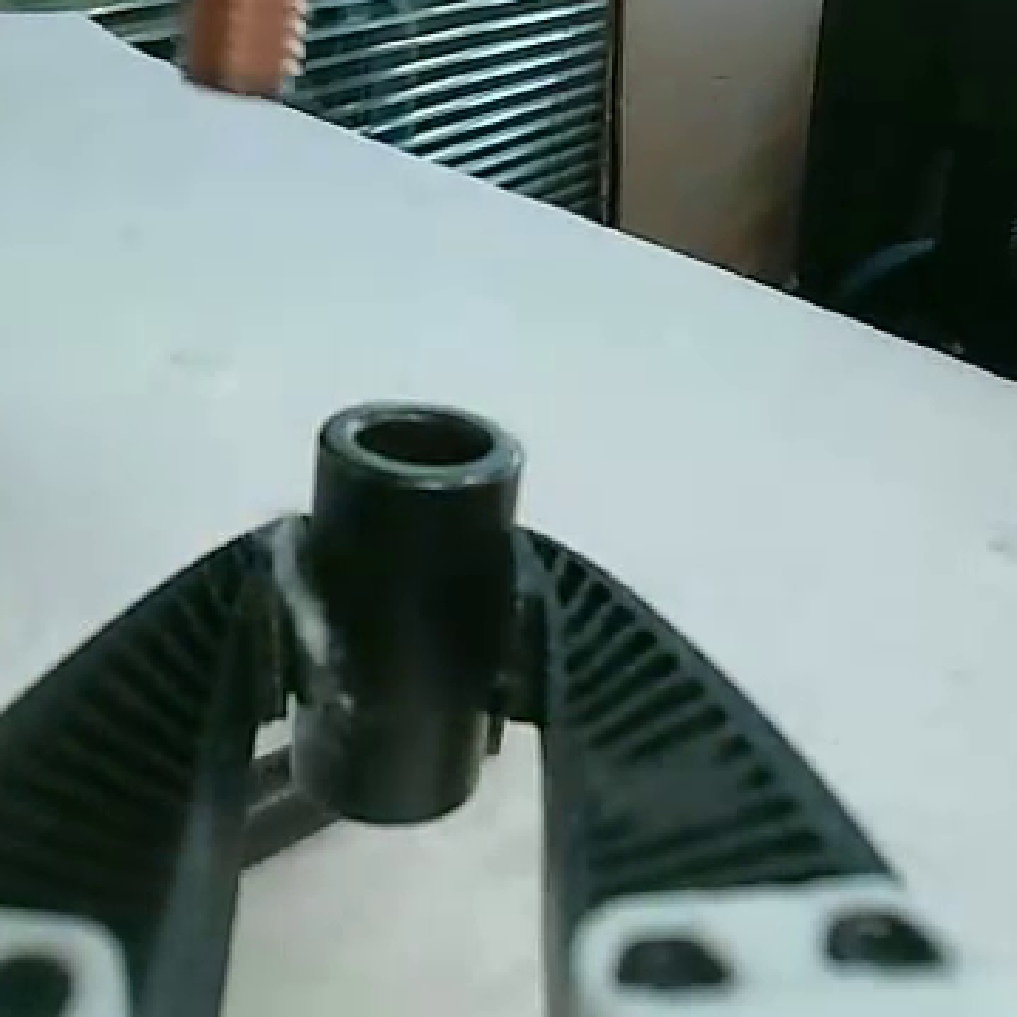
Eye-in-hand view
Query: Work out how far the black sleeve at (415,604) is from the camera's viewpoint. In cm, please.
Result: 11.9 cm
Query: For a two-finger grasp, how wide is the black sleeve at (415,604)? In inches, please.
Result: 0.9 in
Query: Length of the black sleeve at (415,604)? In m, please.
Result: 0.042 m
